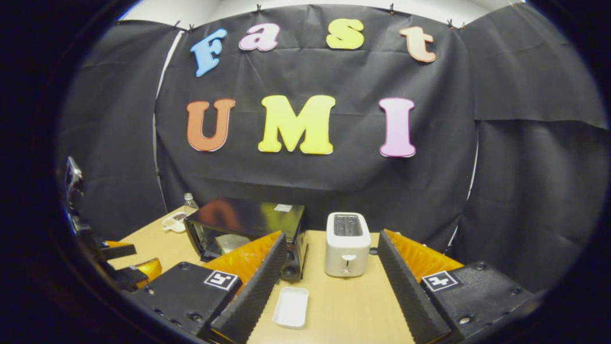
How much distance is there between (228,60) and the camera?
2.642 feet

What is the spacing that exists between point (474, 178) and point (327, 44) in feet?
3.516

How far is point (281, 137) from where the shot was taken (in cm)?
85.9

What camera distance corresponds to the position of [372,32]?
650 millimetres

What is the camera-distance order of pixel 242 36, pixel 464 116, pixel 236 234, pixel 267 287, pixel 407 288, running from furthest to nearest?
1. pixel 242 36
2. pixel 464 116
3. pixel 236 234
4. pixel 267 287
5. pixel 407 288

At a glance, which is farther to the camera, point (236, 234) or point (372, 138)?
point (372, 138)

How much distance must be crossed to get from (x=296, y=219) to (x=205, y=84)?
961 millimetres

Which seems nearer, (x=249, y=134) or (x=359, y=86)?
(x=359, y=86)

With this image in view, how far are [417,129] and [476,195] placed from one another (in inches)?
19.60

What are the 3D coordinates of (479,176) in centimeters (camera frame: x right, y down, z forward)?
(82.7, 4.3, 60.3)

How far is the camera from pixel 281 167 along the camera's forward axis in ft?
2.844

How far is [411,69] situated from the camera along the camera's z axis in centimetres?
65.0

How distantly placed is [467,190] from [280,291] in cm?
97.0

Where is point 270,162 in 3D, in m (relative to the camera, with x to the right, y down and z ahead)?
(-0.166, -0.048, 0.873)

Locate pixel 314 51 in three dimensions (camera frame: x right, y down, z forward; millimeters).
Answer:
(23, -666, 739)

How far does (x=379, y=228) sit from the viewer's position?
83.3 cm

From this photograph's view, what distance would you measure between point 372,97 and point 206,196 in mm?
1045

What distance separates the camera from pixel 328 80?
76.6 cm

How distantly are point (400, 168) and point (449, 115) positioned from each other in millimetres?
395

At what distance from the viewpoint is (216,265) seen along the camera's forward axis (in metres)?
0.089

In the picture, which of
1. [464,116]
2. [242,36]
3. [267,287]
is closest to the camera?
[267,287]

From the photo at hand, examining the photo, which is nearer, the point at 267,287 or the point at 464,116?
the point at 267,287

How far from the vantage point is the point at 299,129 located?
83.4cm
